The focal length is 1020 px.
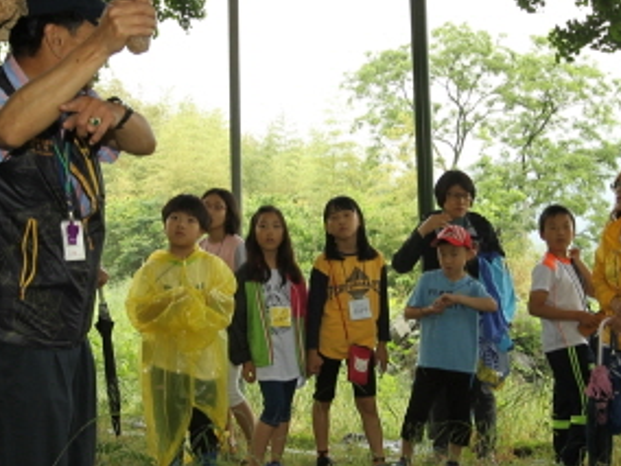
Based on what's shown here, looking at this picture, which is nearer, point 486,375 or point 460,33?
point 486,375

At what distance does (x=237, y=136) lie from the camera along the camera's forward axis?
10.5m

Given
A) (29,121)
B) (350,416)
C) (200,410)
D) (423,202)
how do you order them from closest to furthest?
(29,121) → (200,410) → (423,202) → (350,416)

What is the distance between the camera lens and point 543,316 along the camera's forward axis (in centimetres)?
639

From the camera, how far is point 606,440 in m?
5.95

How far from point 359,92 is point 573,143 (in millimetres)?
9178

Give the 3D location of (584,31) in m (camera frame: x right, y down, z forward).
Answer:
(2.44, -1.79, 9.16)

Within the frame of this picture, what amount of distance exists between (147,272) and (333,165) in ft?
121

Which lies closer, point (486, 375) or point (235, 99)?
point (486, 375)

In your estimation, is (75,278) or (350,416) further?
(350,416)

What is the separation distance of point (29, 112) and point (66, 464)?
1117 mm

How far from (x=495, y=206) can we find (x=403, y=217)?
3170 millimetres

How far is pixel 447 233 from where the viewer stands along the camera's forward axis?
6711 millimetres

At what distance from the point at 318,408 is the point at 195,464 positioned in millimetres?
1204

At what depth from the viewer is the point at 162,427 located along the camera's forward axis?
5557 mm

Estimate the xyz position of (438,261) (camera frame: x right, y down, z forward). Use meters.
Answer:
(0.90, 0.20, 7.20)

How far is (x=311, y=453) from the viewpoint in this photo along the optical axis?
318 inches

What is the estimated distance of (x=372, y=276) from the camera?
6680 mm

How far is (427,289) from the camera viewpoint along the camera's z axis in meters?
6.75

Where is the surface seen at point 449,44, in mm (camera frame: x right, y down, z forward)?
(5566, -7530, 41217)

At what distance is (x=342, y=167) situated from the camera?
42032 millimetres

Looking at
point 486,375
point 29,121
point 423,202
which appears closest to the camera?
point 29,121

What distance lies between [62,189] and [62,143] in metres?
0.15
